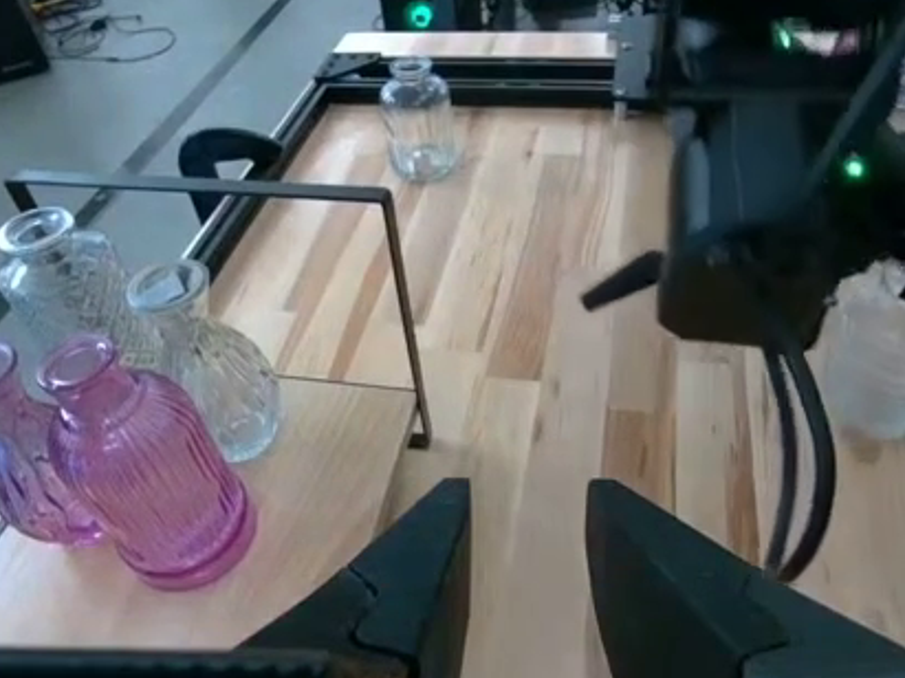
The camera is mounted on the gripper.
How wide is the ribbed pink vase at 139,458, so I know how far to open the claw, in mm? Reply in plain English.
The real width of the ribbed pink vase at 139,458 is roughly 54 mm.
